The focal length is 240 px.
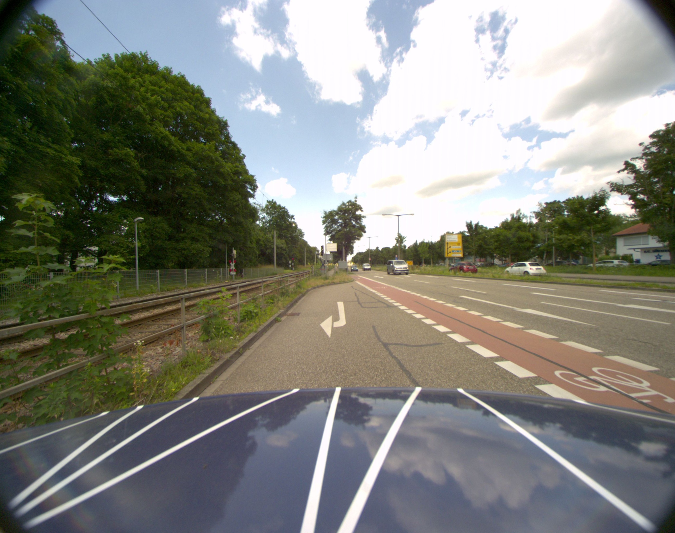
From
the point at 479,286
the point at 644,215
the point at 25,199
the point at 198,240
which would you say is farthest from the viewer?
the point at 644,215

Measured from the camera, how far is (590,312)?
6.89 metres

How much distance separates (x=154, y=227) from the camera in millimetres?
17760

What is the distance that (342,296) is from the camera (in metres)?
12.4

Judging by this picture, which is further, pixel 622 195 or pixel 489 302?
pixel 622 195

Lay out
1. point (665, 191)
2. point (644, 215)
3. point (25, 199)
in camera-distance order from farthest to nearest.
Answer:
point (644, 215), point (665, 191), point (25, 199)

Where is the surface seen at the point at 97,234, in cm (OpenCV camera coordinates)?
(-1538, -217, 1510)

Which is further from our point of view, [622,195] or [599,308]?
[622,195]

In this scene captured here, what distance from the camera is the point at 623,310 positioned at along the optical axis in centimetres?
702

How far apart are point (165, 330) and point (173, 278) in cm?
1919

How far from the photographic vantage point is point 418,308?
28.2ft

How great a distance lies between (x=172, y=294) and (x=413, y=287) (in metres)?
15.0

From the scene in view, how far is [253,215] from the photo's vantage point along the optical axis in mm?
27518

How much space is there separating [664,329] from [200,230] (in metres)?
25.7

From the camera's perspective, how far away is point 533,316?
6698 millimetres

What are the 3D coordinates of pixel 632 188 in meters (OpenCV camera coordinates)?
(32.86, -9.01, 26.50)

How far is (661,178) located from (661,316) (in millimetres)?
30890

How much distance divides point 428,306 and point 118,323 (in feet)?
27.7

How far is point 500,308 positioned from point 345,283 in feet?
42.8

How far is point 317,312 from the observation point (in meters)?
8.50

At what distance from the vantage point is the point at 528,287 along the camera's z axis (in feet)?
42.3

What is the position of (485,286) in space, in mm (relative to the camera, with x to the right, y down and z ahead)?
(8752, 1060, 14132)

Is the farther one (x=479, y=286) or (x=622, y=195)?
(x=622, y=195)
